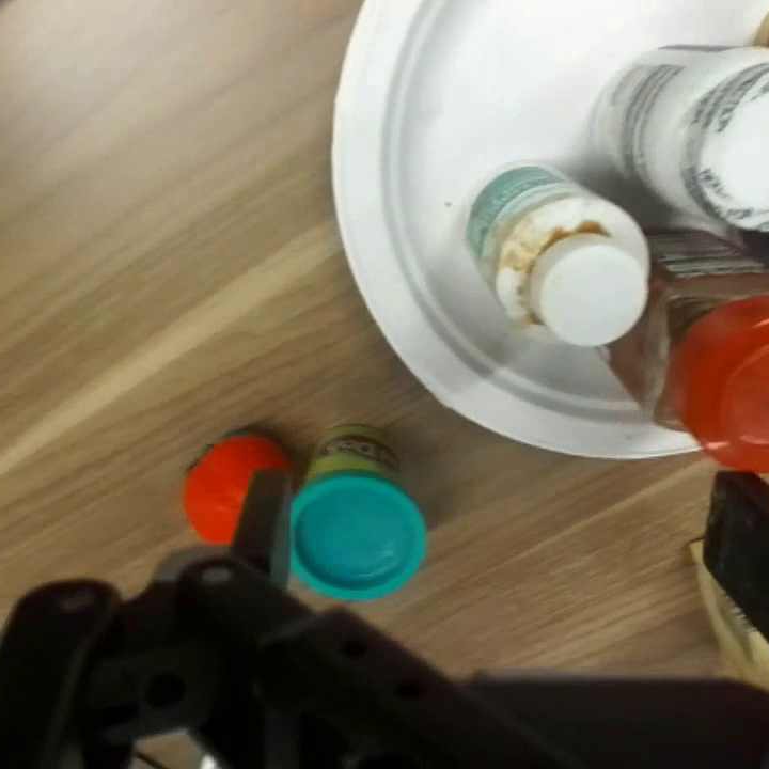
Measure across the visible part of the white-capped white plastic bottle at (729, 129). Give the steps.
Actual span: about 4.3 cm
Opposite edges: (705, 214), (753, 48)
Span in the image = sqrt((753 - 705)^2 + (214 - 48)^2) = 173 px
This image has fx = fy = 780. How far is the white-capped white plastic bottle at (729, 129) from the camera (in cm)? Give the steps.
Distance = focal length * actual span / span in the image = 780 * 4.3 / 173 = 19.4 cm
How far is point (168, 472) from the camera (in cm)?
32.8
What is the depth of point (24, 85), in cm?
26.9
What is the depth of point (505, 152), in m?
0.273
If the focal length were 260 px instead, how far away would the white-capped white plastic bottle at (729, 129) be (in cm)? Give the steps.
Distance = focal length * actual span / span in the image = 260 * 4.3 / 173 = 6.5 cm
